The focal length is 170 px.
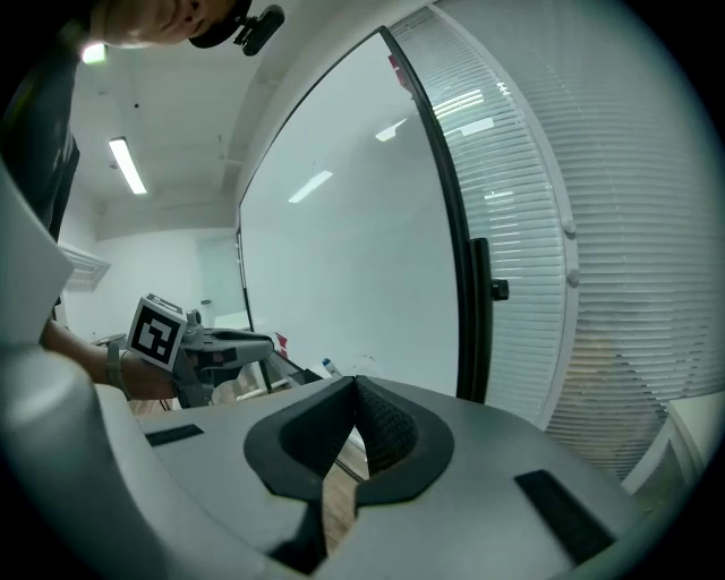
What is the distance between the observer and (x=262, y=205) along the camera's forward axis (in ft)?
2.076

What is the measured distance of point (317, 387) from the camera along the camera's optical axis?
0.289 ft

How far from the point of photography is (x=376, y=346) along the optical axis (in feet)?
0.961

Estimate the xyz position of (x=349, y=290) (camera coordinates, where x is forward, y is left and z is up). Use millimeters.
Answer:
(322, 23, -2)

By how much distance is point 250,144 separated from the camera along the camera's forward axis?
190.7cm

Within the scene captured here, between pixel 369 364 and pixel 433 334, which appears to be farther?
pixel 369 364

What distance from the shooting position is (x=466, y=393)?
0.185 metres

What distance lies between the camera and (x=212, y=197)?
266.4 centimetres

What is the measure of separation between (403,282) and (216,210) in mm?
4331

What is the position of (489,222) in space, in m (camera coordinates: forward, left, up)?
(0.163, -0.148, 0.077)

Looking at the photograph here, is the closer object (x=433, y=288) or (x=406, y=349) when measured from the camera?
(x=433, y=288)

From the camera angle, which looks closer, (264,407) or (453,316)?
(264,407)

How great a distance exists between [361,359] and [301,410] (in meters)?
0.275

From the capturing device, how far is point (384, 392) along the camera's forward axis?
0.082 m

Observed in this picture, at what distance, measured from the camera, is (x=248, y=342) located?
0.212m

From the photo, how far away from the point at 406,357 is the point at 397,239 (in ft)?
0.593

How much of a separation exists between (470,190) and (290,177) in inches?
19.09

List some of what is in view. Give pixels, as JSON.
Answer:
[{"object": "blue-capped marker", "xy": [327, 366]}]
